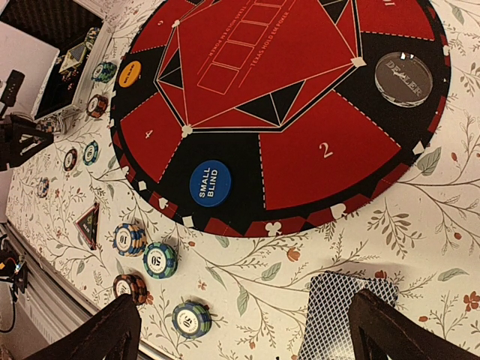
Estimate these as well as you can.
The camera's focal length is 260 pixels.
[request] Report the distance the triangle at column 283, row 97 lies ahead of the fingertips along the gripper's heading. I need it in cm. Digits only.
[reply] 20.0
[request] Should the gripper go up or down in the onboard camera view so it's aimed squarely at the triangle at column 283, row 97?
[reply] up
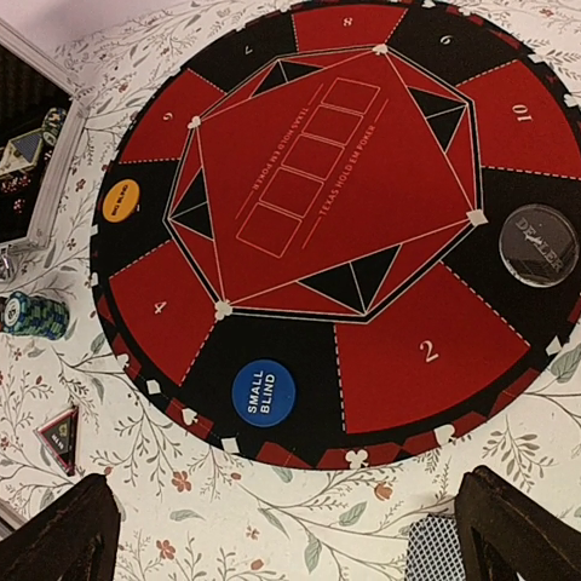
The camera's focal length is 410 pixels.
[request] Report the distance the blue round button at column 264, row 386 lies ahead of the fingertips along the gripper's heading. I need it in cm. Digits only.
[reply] 16.8
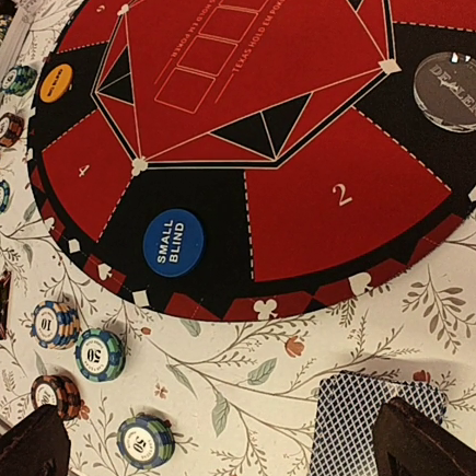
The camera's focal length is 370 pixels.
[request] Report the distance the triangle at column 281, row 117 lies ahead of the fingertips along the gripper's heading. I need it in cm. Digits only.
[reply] 20.0
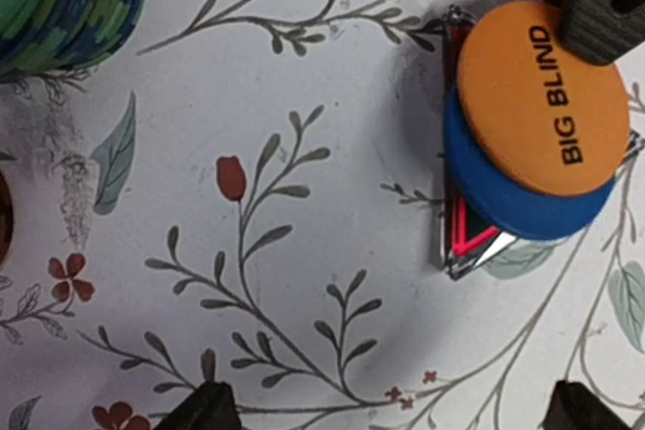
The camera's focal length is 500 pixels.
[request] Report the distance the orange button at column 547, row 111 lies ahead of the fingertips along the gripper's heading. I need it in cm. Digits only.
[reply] 4.4
